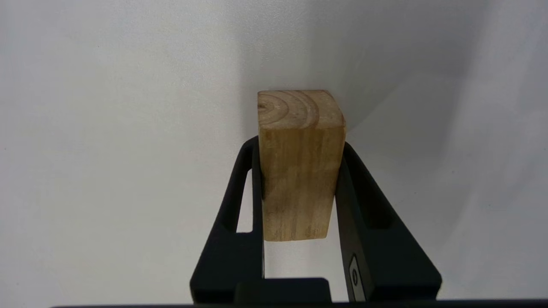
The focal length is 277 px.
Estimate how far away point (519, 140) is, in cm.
11.3
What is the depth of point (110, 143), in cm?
14.8
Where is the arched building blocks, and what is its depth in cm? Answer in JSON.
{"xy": [299, 167], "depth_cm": 9.6}
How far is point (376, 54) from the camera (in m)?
0.104
